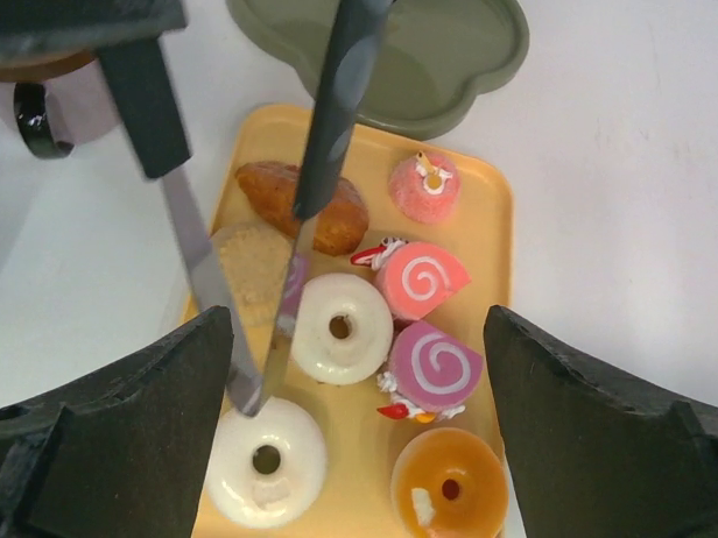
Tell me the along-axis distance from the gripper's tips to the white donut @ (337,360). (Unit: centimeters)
6.1 centimetres
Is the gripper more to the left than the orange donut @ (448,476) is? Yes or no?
Yes
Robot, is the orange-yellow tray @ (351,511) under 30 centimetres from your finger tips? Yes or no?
Yes
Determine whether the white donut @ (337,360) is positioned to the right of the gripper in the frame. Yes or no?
No
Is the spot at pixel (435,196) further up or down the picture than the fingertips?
Up
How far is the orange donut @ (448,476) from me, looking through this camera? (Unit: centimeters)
29.3 centimetres
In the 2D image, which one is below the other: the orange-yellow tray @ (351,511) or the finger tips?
The orange-yellow tray @ (351,511)
